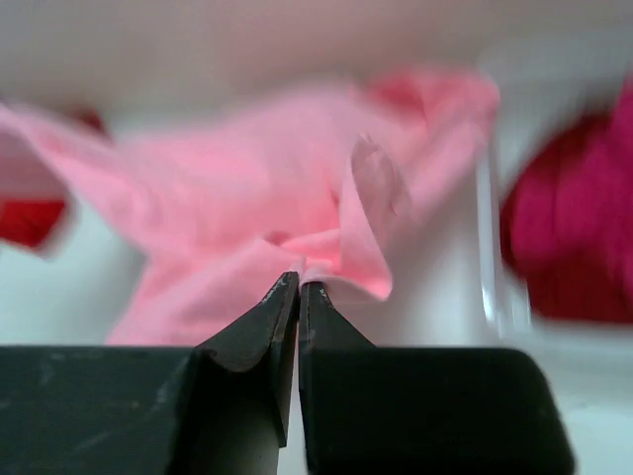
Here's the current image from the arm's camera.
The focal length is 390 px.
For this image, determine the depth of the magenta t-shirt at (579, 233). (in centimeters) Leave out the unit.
42.4
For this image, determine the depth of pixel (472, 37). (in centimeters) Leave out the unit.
49.6
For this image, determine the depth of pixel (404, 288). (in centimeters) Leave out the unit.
49.4
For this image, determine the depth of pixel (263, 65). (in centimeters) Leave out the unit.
57.8
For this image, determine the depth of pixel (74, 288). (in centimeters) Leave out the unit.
63.2
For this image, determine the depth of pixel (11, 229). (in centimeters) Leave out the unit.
68.3
